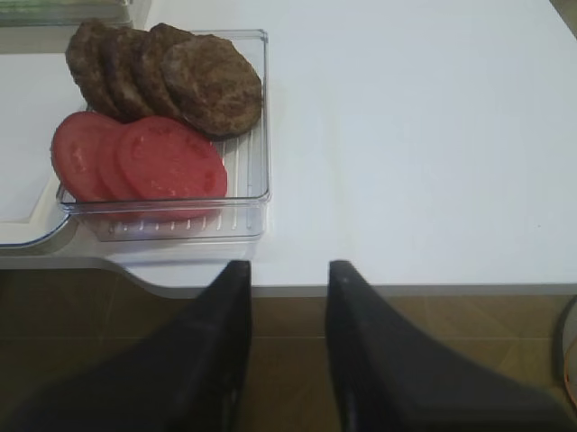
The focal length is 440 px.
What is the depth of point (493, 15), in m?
0.496
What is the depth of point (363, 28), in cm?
47.7
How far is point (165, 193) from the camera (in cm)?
29.6
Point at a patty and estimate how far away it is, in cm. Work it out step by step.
Position in the image: (215, 85)
Edges: (191, 40), (240, 133)
Size in pixels = √((240 - 191)² + (133 - 40)²) = 105 px
Real size ≈ 8.2 cm
Distance from the camera = focal length · real size / size in pixels = 440 · 8.2 / 105 = 34.4 cm
